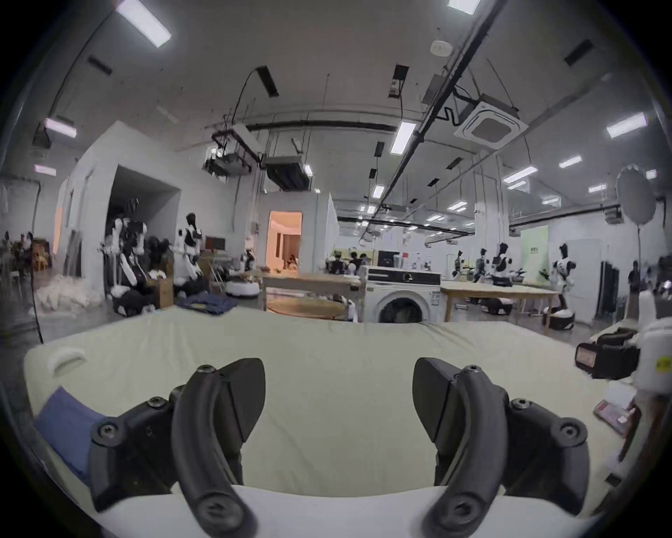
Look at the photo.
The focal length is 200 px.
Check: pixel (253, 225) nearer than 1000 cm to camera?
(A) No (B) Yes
B
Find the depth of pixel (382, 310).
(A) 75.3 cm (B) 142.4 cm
B
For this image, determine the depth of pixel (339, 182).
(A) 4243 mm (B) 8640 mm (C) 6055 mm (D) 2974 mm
B
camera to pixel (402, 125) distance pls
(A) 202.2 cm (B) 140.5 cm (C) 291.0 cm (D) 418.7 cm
C
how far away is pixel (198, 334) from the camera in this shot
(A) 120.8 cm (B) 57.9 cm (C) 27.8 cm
B
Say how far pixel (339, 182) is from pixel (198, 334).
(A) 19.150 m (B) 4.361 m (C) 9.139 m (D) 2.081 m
C
